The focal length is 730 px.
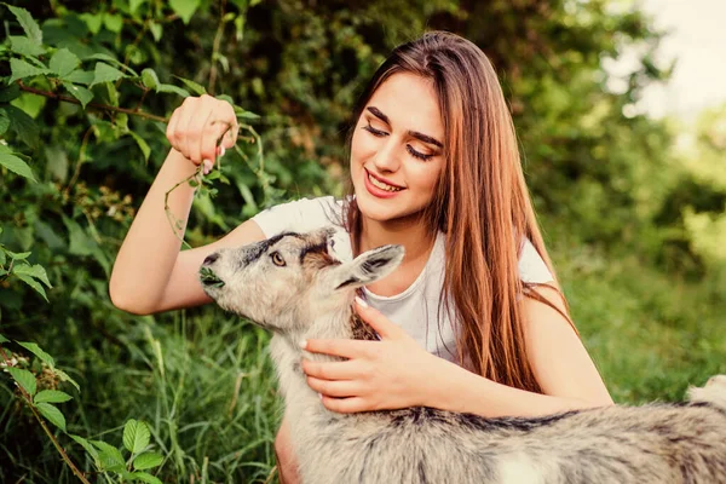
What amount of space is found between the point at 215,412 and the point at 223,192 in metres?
1.70

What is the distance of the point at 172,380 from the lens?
3.70 m

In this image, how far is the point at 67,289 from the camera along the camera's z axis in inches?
153

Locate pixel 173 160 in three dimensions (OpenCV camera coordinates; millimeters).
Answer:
(-660, -285, 2535)

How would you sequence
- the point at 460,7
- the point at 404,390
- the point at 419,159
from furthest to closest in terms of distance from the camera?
the point at 460,7 > the point at 419,159 > the point at 404,390

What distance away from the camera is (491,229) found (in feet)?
9.57

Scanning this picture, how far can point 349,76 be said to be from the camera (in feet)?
21.5

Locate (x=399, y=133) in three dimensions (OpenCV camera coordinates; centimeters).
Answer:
(14, -41, 277)

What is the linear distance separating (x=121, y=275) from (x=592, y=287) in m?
6.53

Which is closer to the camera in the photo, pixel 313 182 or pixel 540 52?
pixel 313 182

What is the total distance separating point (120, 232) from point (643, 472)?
3095 millimetres

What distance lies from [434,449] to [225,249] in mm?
1035

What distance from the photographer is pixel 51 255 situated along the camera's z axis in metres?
3.64

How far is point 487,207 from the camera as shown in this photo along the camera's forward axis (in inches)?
115

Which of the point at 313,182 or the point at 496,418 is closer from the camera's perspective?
the point at 496,418

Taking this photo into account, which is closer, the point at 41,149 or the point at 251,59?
the point at 41,149

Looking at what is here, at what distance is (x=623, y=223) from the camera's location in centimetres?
1141

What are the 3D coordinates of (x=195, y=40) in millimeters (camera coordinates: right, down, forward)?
(-1097, -1318, 4762)

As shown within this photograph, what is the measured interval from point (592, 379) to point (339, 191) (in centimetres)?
315

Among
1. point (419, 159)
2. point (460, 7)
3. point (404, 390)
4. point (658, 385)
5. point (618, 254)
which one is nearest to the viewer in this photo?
point (404, 390)

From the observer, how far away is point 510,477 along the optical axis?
84.1 inches

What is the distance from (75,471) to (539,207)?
814cm

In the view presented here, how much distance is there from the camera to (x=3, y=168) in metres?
3.26
